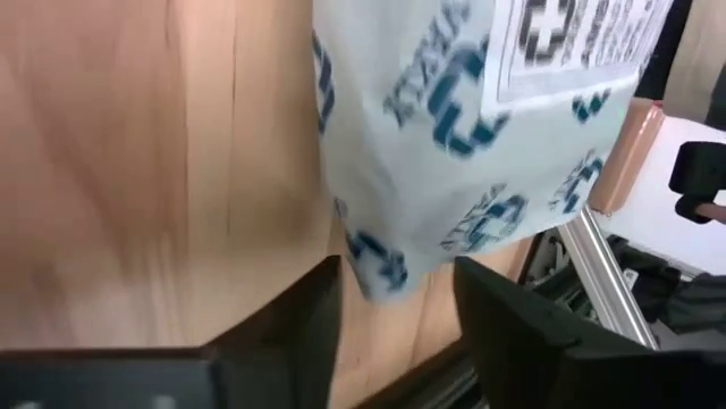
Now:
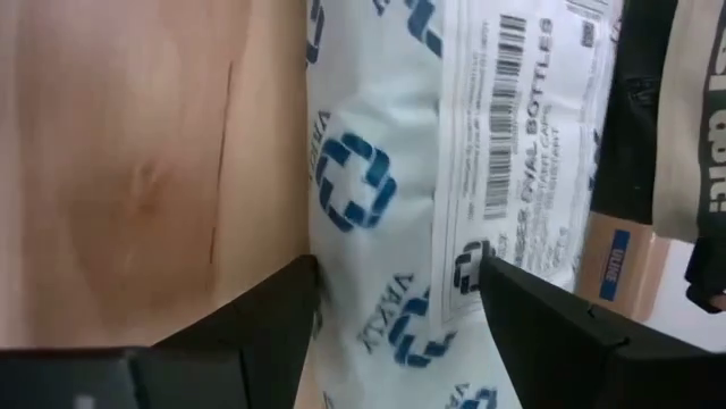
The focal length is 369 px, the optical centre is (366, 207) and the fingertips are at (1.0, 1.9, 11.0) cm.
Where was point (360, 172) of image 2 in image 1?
out of view
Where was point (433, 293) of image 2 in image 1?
[492, 50]
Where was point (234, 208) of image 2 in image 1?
out of view
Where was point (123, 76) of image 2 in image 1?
out of view
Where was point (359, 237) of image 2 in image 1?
out of view
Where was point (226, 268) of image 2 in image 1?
[197, 35]
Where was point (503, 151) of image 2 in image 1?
out of view
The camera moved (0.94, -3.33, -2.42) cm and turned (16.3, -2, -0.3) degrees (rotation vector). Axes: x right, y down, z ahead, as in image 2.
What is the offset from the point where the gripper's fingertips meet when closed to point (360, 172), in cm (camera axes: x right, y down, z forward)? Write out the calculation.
In image 1: out of view, so can't triangulate
Depth by eye ≈ 9.0 cm
Right of the camera = (x - centre x) * depth / focal length = (360 - 366) * 9.0 / 369 = -0.1 cm
Down from the camera = (y - centre y) * depth / focal length = (172 - 207) * 9.0 / 369 = -0.9 cm
Offset = (right, down, depth) - fingertips = (-0.1, -0.9, 9.0) - (1.0, 1.9, 11.0) = (-1.1, -2.8, -2.0) cm
Would the fingertips close on that exact spot? no
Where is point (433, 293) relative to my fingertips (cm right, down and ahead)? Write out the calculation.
In image 1: (492, 50)
Lens distortion: small
With the camera's turn undone = (492, 50) rotated by (-16.3, 2, 0.3) degrees = (497, 163)
Parallax in y = 163 - 293 = -130 px
Pixels from centre = 163 - 207 = -44 px
Depth = (focal length * move down - pixels from centre * move ahead) / parallax = (369 * (-3.33) - (-44) * (-2.42)) / (-130) = (-1228.77 - 106.48) / (-130) = -1335.25 / (-130) = 10.3 cm
Right of the camera = (x - centre x) * depth / focal length = (433 - 366) * 10.3 / 369 = 1.9 cm
Down from the camera = (y - centre y) * depth / focal length = (293 - 207) * 10.3 / 369 = 2.4 cm
Offset = (right, down, depth) - fingertips = (1.9, 2.4, 10.3) - (1.0, 1.9, 11.0) = (0.9, 0.5, -0.7) cm
Would the fingertips close on that exact spot? yes
